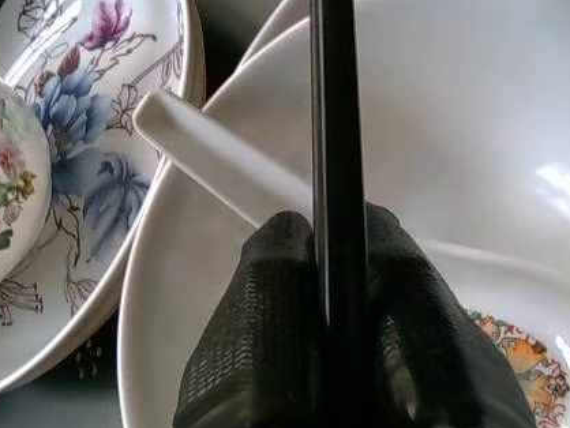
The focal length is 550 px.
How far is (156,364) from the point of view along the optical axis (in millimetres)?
141

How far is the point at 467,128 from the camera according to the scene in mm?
144

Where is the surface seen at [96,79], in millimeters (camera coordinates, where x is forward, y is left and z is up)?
(258, 90, 64)

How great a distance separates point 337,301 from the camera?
0.226ft

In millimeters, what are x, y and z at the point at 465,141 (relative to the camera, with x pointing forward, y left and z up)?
(146, -48, 19)

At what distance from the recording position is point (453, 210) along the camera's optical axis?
149mm

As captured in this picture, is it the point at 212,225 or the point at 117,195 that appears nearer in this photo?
the point at 212,225

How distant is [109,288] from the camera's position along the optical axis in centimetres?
18.5

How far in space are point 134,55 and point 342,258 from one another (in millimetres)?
208

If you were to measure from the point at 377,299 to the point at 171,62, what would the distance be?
185 millimetres

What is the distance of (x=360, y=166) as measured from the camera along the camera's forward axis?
0.078 meters

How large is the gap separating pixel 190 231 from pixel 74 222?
0.112m

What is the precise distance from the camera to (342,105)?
0.260 ft

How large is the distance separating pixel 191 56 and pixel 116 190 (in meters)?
0.076

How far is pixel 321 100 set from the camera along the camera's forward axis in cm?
8.0

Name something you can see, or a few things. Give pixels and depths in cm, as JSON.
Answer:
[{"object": "white bowl", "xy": [494, 142], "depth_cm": 14.2}]

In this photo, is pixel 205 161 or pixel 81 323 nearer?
pixel 205 161

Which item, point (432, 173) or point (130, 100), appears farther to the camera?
point (130, 100)
